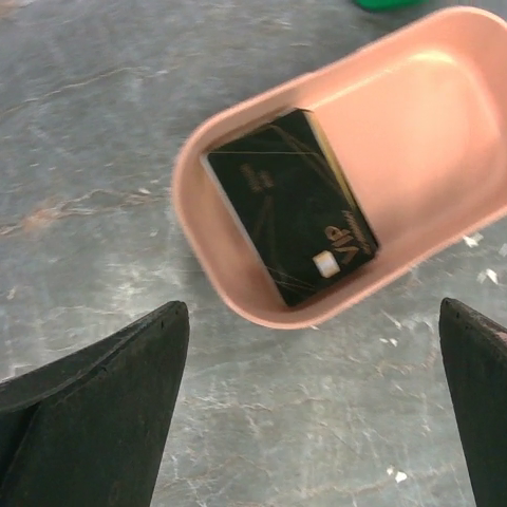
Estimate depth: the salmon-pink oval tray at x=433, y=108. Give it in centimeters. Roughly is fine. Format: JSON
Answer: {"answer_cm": 26}
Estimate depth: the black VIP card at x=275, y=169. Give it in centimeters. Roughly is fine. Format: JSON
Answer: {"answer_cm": 22}
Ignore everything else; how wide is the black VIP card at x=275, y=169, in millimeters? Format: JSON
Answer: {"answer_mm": 57}
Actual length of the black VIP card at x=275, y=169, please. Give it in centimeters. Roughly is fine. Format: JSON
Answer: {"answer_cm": 8}
